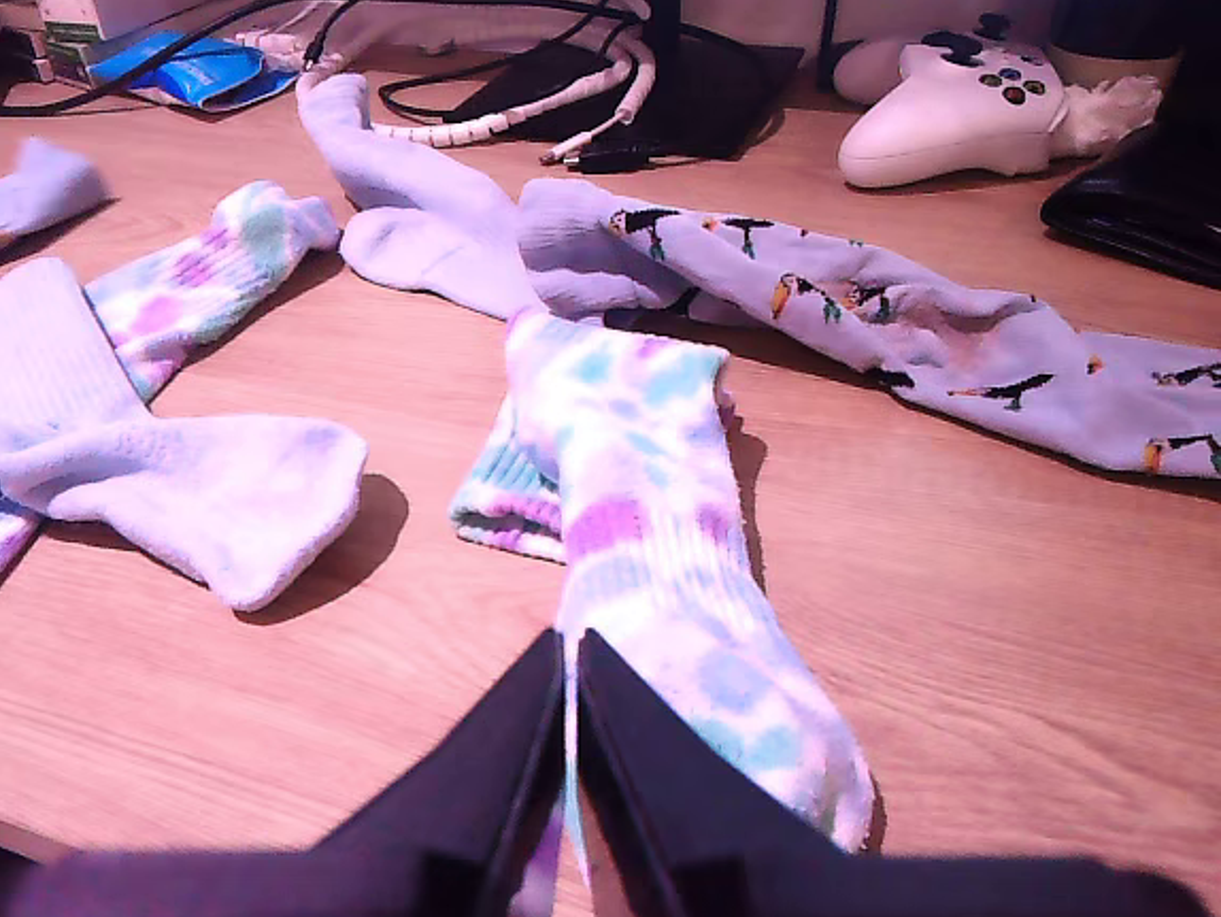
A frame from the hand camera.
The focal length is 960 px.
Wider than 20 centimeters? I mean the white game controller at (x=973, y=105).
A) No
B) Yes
A

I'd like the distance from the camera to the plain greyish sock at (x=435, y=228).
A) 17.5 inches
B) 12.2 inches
A

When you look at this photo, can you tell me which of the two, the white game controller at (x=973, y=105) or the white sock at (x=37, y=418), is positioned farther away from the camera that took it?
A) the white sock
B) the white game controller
B

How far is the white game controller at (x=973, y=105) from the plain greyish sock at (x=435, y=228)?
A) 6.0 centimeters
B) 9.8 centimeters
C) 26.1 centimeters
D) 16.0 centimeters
C

